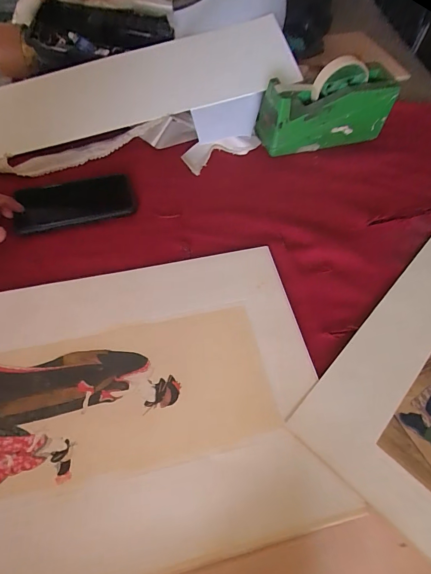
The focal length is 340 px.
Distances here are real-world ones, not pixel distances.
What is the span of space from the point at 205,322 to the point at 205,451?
5.39 inches

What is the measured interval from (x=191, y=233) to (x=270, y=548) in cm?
36.0

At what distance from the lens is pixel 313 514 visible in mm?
303

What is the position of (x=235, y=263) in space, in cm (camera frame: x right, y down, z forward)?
(2.6, -3.1, 44.7)

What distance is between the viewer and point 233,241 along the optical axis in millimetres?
469

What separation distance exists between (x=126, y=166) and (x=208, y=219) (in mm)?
163

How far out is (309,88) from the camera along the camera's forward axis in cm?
51.1

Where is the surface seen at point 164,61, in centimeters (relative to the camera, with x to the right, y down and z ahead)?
(-9.4, -41.6, 62.6)

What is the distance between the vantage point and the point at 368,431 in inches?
13.49

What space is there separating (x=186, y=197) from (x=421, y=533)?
0.466 meters

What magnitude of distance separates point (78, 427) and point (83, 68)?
605mm

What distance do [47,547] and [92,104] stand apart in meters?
0.743

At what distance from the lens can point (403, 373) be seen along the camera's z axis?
37.7cm

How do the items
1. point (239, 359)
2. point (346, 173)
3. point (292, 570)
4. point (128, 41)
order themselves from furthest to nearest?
point (128, 41) → point (346, 173) → point (239, 359) → point (292, 570)

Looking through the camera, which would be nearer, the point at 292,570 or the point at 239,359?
the point at 292,570

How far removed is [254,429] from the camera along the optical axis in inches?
13.39

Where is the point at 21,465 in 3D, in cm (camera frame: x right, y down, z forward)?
(-18.0, 16.6, 31.6)

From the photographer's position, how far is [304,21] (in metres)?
0.789

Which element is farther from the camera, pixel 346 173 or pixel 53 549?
pixel 346 173

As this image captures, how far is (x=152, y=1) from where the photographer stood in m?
0.662

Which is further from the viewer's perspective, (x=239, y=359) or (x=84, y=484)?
(x=239, y=359)

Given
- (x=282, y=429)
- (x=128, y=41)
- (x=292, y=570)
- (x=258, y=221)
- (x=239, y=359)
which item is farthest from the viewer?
(x=128, y=41)

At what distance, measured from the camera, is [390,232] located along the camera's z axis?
0.481 m
